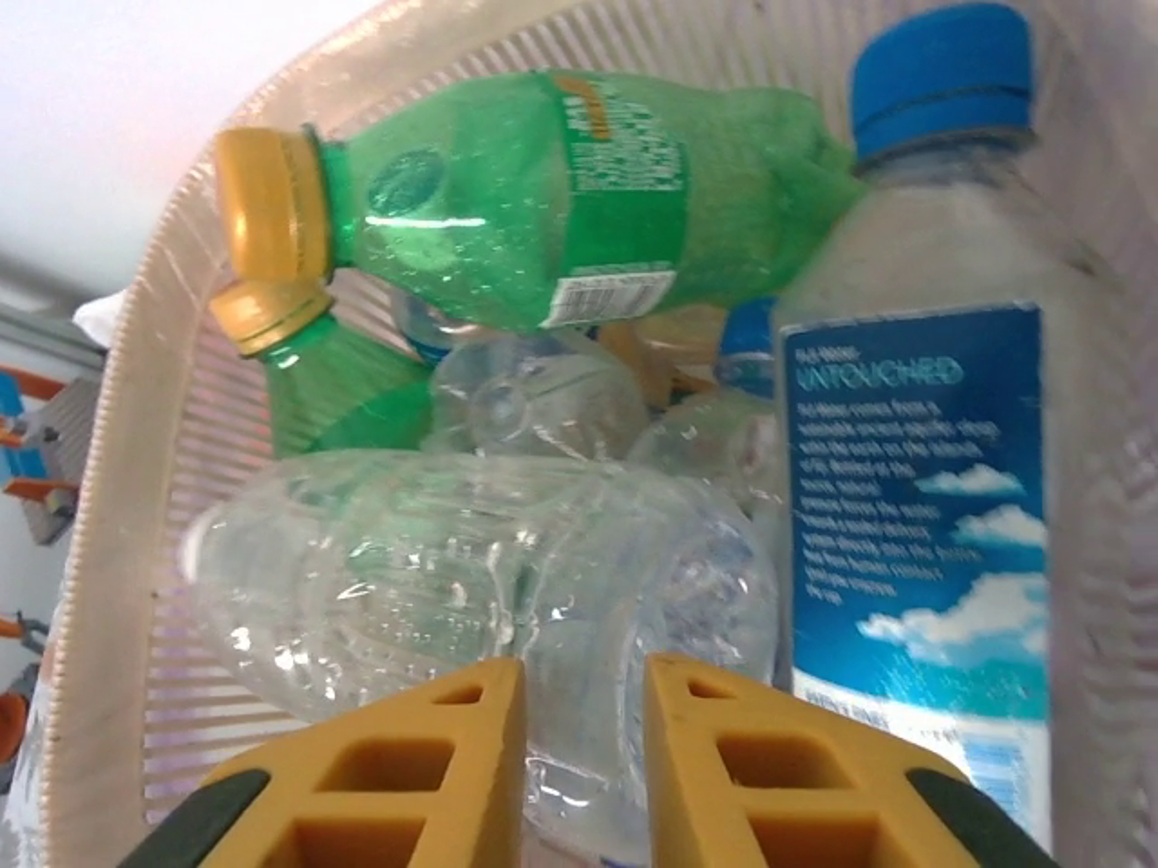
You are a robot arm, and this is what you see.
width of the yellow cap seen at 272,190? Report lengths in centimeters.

1.9 cm

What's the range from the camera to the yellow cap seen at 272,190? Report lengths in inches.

5.1 in

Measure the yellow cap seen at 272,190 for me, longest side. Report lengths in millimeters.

28 mm

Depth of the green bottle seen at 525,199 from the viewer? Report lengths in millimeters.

142 mm

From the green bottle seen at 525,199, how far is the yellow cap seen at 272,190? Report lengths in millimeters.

47 mm

